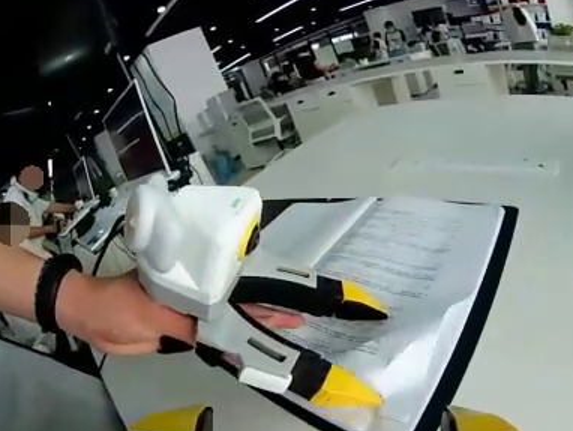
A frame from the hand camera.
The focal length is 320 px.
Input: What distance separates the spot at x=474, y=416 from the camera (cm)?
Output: Approx. 7.5 centimetres.
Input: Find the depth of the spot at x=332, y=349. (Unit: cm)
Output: Approx. 24.3 centimetres.
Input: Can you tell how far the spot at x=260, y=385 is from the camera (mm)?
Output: Approx. 175 millimetres.
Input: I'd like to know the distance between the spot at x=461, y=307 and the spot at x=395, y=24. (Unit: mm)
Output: Approx. 6147 millimetres.
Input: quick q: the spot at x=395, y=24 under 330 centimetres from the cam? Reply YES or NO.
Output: NO.
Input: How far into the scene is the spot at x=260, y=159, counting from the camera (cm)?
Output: Approx. 381.5 centimetres.
